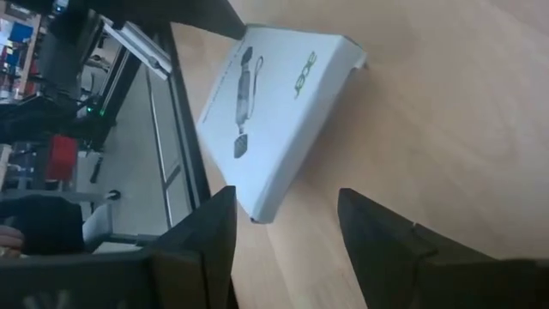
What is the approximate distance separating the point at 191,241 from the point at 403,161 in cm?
8.4

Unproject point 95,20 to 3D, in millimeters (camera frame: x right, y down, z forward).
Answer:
(-113, -85, 175)

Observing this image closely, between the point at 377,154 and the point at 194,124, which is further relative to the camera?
the point at 194,124

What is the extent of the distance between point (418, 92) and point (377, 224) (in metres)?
0.059

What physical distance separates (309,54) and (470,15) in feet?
0.198

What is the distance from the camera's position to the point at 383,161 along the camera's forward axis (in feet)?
0.372

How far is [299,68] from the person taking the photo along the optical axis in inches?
5.05

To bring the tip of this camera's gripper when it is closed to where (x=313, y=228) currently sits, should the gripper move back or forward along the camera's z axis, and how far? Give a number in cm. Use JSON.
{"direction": "forward", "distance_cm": 2.5}

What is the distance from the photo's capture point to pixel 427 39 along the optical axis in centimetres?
10.8

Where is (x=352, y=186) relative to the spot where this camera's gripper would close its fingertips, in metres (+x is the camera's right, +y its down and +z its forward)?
(0.023, -0.004, 0.013)

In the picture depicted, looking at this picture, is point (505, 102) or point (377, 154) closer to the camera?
point (505, 102)

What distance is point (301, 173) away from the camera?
0.477 ft

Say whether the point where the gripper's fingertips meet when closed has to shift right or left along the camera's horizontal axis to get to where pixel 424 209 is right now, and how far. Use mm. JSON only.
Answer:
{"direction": "right", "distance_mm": 43}

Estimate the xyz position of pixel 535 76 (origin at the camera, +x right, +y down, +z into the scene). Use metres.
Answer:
(0.078, -0.023, 0.082)

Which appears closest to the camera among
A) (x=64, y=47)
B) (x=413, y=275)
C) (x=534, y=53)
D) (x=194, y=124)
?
(x=413, y=275)

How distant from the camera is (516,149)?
0.082 m

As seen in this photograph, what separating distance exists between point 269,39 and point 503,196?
0.421 ft

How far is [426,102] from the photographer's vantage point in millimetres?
104

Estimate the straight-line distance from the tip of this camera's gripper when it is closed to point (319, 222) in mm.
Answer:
29

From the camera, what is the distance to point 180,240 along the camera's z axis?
2.41 inches

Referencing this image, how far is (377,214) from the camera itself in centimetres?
8.0

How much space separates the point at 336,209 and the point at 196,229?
76mm

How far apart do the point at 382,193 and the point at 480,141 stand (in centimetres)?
3.8

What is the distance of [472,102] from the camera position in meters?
0.093

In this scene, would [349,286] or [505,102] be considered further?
[349,286]

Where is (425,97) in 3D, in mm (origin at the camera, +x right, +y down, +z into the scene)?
(57, -21, 105)

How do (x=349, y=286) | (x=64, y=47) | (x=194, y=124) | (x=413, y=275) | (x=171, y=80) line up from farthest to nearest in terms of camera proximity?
(x=171, y=80) → (x=194, y=124) → (x=64, y=47) → (x=349, y=286) → (x=413, y=275)
